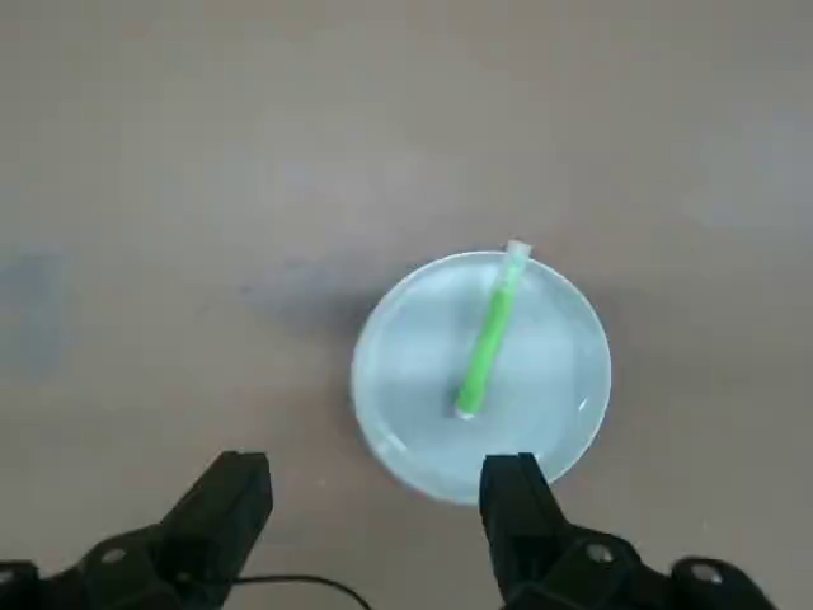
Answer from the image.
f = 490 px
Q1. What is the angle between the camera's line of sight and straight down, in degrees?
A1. 5

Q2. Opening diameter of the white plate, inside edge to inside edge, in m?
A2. 0.175

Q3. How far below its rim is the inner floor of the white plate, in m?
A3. 0.011

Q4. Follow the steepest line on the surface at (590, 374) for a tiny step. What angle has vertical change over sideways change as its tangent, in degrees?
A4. 18

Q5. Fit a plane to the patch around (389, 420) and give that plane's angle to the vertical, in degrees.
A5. 80

